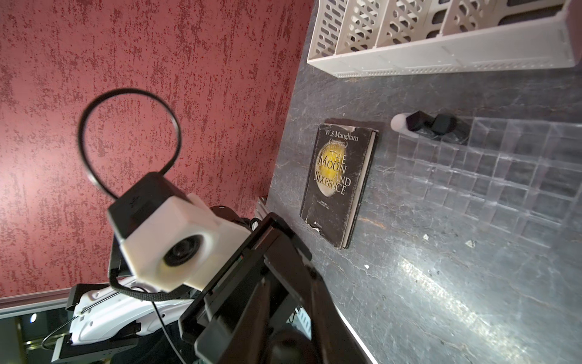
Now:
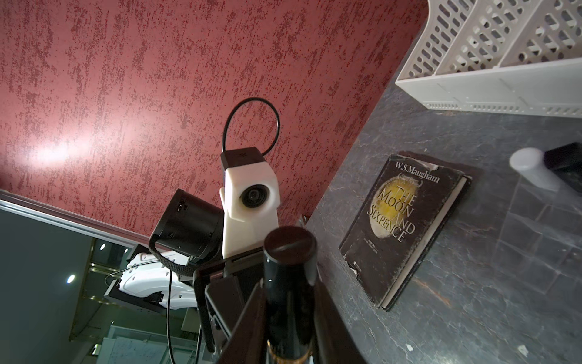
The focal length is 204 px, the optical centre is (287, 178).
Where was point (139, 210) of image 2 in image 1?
[82, 261]
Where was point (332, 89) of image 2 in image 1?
[252, 72]
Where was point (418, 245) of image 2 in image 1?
[355, 193]
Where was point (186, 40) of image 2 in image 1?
[66, 54]
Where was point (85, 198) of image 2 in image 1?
[1, 277]
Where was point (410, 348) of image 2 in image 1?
[367, 267]
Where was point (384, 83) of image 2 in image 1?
[298, 55]
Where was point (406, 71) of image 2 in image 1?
[313, 49]
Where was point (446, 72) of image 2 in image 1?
[342, 50]
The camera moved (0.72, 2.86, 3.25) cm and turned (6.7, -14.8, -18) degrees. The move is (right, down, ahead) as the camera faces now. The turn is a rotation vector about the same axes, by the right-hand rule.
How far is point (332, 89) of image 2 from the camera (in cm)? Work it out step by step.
Same point in image 1: (252, 72)
Lens distortion: small, but non-square pixels can throw off triangulation
Estimated depth: about 58.8 cm
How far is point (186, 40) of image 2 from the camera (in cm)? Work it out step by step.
Same point in image 1: (66, 54)
Lens distortion: small, but non-square pixels can throw off triangulation
Estimated depth: about 49.6 cm
